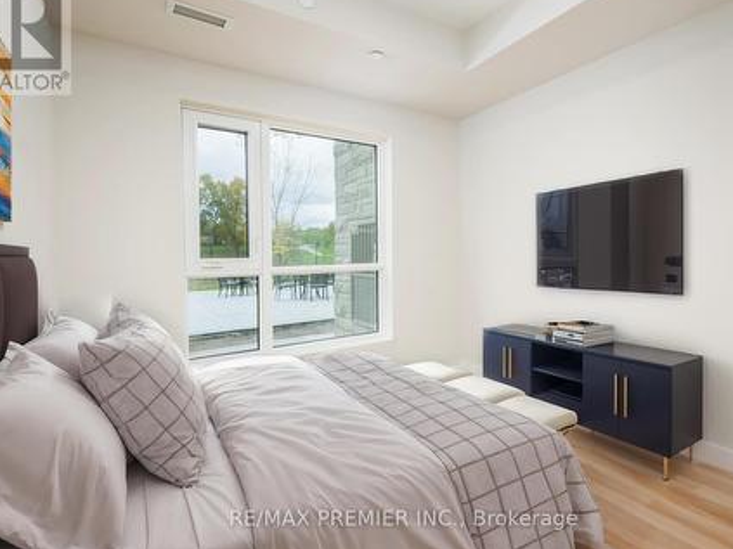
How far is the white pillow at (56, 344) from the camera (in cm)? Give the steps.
Endpoints: (25, 343), (79, 378)
True span ≈ 20.7 cm
Span in the image = sqrt((79 - 25)^2 + (378 - 343)^2) = 64 px
Focal length ≈ 420 px
Distance from the camera = focal length * true span / span in the image = 420 * 20.7 / 64 = 135.8 cm
